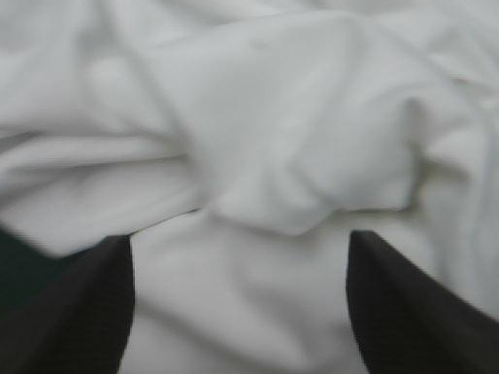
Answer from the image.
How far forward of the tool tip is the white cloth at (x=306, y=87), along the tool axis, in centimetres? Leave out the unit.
8.0
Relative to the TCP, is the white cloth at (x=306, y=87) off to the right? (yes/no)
Yes.
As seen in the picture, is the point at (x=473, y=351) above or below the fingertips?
Below.
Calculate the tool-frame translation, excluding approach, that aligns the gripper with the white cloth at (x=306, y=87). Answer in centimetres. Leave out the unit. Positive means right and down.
2.6, -2.6
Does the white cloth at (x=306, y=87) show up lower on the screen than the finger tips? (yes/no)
No.
